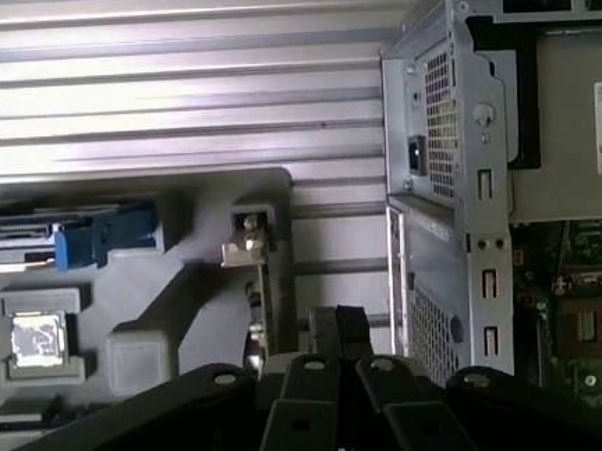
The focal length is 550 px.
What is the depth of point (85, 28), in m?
0.377
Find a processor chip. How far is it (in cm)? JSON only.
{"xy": [38, 333], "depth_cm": 36.3}
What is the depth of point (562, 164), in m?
0.223
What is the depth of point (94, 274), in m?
0.373
